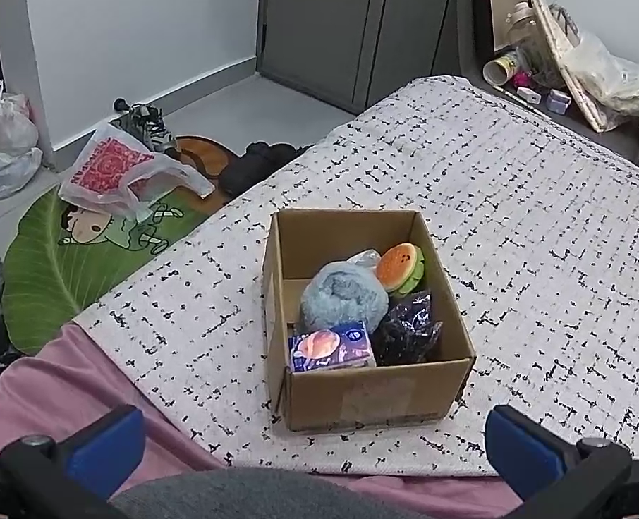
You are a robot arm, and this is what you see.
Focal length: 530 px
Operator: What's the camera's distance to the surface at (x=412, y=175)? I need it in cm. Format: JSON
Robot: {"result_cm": 74.9}
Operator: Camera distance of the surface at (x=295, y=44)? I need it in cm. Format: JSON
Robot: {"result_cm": 182.5}
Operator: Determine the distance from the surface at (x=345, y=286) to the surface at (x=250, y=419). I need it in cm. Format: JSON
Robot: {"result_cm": 15.3}
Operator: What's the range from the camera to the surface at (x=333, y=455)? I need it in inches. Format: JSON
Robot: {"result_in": 16.9}
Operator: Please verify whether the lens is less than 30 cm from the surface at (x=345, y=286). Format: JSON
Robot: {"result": false}
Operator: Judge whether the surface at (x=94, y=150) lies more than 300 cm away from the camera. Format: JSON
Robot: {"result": false}
